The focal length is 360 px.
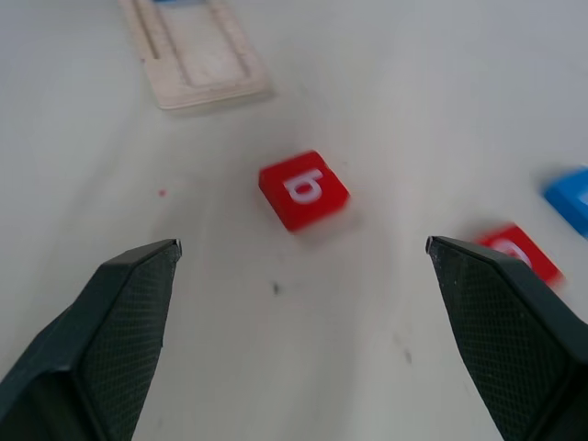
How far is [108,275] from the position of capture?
72 millimetres

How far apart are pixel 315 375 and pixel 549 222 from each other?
0.138 meters

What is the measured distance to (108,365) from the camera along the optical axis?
0.203 feet

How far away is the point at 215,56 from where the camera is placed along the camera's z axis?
201 millimetres

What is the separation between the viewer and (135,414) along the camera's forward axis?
0.073 metres

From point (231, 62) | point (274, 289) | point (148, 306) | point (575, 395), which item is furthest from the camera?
point (231, 62)

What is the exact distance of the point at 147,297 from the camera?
0.078 meters

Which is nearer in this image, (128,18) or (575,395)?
(575,395)

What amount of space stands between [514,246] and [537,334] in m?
0.106

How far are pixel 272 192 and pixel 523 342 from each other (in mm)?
109

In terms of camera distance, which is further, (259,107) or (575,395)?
(259,107)

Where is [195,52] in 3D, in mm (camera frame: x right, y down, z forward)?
(-52, -93, 200)

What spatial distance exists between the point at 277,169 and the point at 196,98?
6.2cm

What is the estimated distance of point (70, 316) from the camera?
0.204ft

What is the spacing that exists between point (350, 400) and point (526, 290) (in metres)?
0.079

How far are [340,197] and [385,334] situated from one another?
6.0 cm

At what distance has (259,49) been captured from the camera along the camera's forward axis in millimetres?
211

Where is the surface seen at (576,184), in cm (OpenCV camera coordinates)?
(14.4, -1.8, 17.8)

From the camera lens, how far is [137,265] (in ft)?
0.250

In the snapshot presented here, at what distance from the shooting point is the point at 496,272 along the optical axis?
7.2 centimetres

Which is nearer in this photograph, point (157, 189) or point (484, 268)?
point (484, 268)

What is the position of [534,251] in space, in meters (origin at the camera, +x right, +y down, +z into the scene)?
(0.104, 0.013, 0.152)

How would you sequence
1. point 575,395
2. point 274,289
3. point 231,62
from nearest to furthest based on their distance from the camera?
point 575,395
point 274,289
point 231,62
